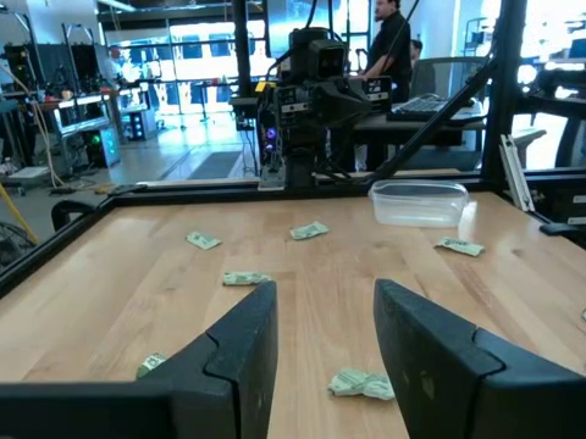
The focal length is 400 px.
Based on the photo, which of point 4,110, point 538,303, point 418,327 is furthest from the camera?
point 4,110

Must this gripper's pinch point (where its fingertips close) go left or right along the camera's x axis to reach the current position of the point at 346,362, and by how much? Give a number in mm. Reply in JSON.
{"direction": "right", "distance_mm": 36}

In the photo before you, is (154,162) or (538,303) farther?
(154,162)

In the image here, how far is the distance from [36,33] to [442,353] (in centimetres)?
557.3

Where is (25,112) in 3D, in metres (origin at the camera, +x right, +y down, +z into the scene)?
(-2.816, -1.122, 4.078)

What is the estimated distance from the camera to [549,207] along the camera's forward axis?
2.457 ft

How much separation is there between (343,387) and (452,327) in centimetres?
24.9

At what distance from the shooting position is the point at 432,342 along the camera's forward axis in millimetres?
72

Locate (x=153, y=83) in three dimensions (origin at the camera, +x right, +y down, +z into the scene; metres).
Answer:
(-1.714, -1.666, 4.811)

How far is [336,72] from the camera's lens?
57.8cm

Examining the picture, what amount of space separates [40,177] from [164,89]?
5.914 ft

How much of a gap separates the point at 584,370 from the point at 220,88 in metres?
5.044

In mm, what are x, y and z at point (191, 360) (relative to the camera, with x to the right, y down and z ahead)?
(-17, 23, 64)

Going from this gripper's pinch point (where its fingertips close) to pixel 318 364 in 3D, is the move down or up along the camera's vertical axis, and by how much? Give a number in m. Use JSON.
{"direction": "down", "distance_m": 0.101}

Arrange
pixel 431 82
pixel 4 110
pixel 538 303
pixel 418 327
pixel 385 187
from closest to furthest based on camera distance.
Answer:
pixel 418 327
pixel 538 303
pixel 385 187
pixel 431 82
pixel 4 110

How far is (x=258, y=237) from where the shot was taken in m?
0.591

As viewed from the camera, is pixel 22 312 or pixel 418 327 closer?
pixel 418 327

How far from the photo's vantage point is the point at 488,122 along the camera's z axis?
717 millimetres

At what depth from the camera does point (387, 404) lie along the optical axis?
28.7 centimetres

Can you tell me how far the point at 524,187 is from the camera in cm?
66.7

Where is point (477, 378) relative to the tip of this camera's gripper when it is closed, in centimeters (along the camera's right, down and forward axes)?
(1.9, 0.4, -5.1)

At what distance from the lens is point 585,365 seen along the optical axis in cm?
31.6

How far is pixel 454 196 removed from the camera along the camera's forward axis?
1.957 ft

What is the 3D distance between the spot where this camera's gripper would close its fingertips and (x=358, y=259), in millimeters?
408

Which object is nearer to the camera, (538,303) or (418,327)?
(418,327)

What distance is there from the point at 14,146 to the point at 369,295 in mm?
4879

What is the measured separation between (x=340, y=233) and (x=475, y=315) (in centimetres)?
24.1
